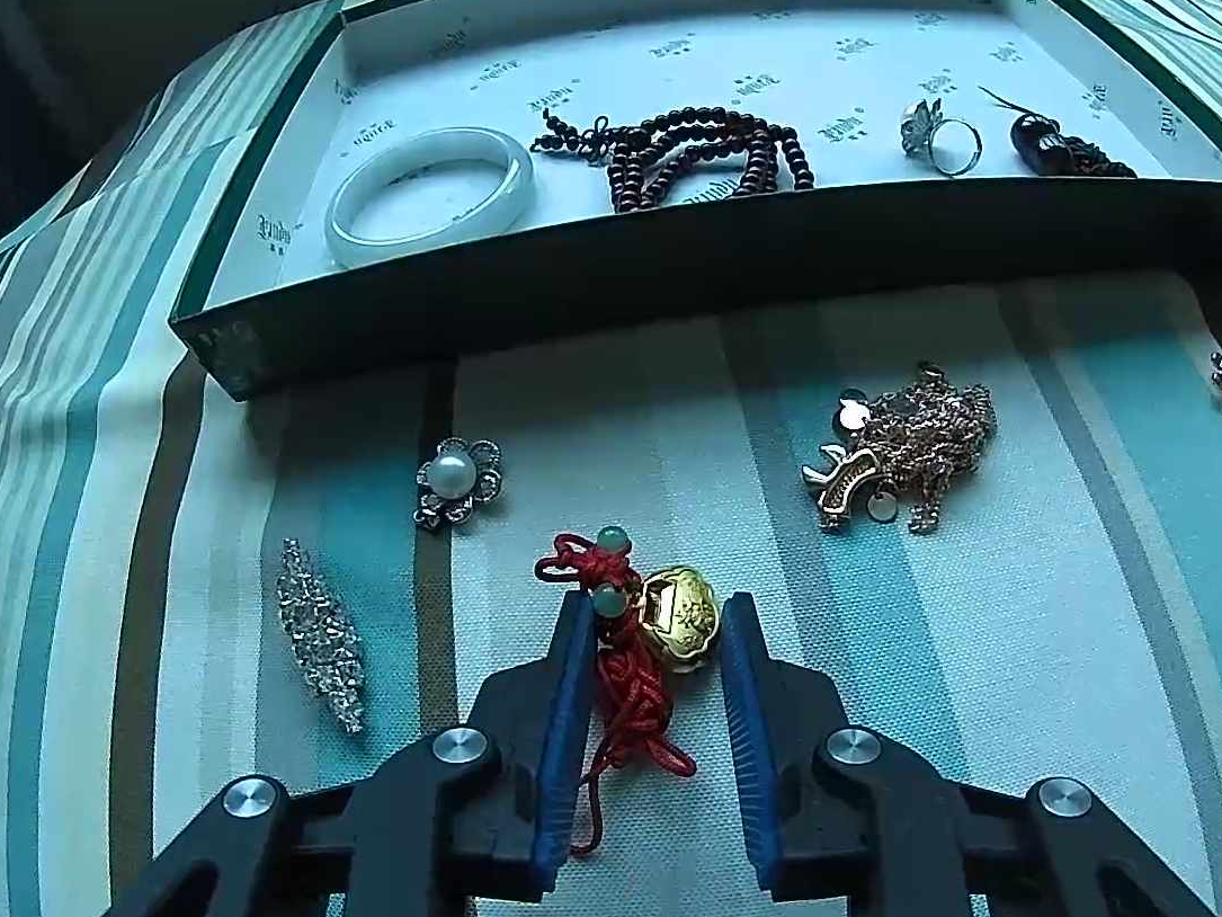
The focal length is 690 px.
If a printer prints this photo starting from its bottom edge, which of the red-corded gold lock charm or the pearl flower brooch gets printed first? The red-corded gold lock charm.
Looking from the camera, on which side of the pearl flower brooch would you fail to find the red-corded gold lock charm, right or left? Left.
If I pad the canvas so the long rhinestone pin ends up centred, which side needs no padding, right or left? Right.
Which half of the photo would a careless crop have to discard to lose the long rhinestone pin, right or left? Left.
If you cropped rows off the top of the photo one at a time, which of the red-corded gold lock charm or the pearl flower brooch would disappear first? The pearl flower brooch.
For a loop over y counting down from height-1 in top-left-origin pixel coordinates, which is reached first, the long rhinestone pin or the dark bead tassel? The long rhinestone pin.
